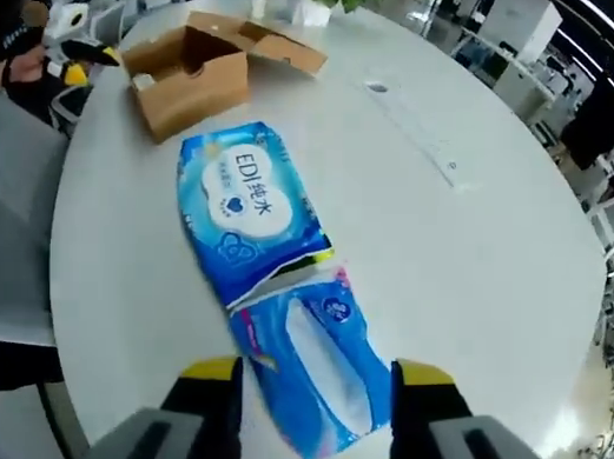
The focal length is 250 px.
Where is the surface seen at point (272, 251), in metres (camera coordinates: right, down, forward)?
(-0.028, 0.018, 0.199)

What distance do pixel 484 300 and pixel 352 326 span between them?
200mm

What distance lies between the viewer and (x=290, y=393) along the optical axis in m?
0.135

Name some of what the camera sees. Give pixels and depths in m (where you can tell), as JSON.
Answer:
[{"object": "shoe box", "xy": [190, 72]}, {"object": "blue tissue pack", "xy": [321, 370], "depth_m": 0.137}, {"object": "white counter", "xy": [482, 247], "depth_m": 0.271}]

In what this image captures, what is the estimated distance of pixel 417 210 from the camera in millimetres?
283

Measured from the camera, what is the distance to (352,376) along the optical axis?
0.139m

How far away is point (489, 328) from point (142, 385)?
380 mm

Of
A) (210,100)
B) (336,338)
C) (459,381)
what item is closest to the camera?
(336,338)

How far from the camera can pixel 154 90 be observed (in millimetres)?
227

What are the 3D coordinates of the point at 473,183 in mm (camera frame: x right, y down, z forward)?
(262, -79, 327)

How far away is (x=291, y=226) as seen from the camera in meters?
0.213

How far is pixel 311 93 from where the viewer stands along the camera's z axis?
374 millimetres

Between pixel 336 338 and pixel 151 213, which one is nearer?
pixel 336 338

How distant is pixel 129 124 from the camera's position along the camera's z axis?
31.3cm

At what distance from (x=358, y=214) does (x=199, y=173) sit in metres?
0.173

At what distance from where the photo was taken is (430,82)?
1.588 feet

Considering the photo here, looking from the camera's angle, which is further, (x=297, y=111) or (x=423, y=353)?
(x=297, y=111)

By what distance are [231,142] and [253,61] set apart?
0.313 m
